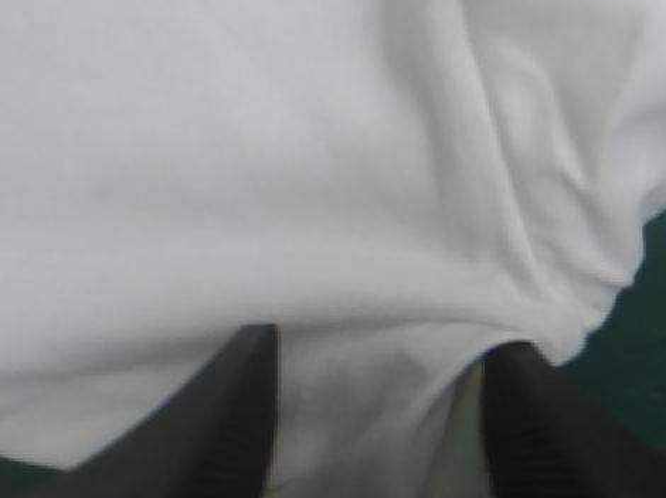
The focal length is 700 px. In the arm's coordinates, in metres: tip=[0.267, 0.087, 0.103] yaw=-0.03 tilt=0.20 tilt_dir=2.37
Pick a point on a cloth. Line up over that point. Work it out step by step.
Cloth: pixel (381, 120)
Where the gripper would land: (394, 329)
Offset right in the picture: about -0.004 m
Offset up in the picture: about 0.042 m
Picture right, in the arm's axes = (cos(yaw), sin(yaw)) = (cos(-0.03), sin(-0.03)) = (1.000, -0.030)
Picture up, in the arm's axes = (-sin(yaw), cos(yaw)) = (0.030, 1.000)
Move = offset right * picture right + offset up * picture up = -0.004 * (1.000, -0.030) + 0.042 * (0.030, 1.000) = (-0.003, 0.042) m
Goal = tip + move = (0.267, 0.087) + (-0.003, 0.042) = (0.264, 0.129) m
Distance to move = sqrt((-0.003)^2 + 0.042^2) = 0.042 m
Already lined up (within 0.02 m)? 0.042 >= 0.02, so no
